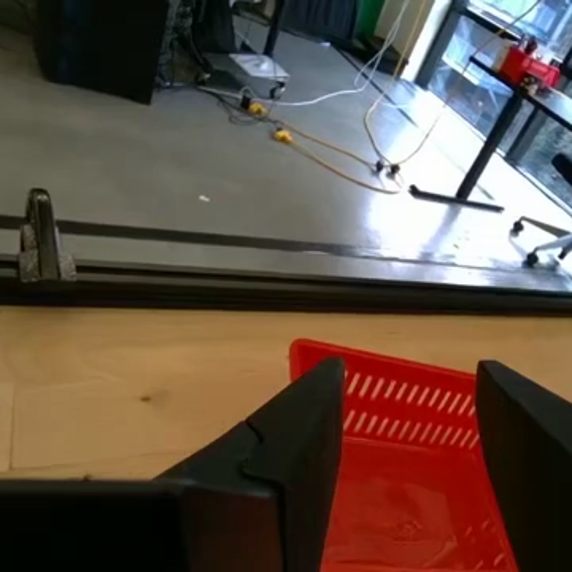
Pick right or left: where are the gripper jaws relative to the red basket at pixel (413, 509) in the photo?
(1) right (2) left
2
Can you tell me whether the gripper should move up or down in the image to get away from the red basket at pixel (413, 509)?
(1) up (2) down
1
